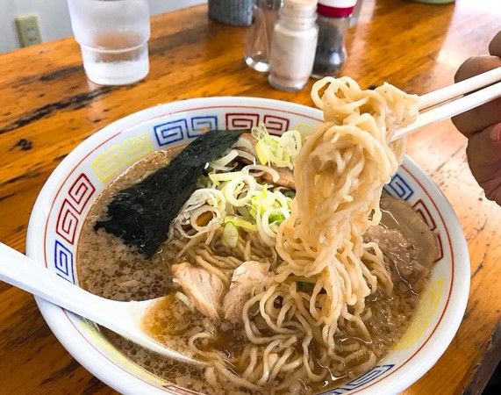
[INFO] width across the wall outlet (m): 0.08
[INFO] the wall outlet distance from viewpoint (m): 2.77
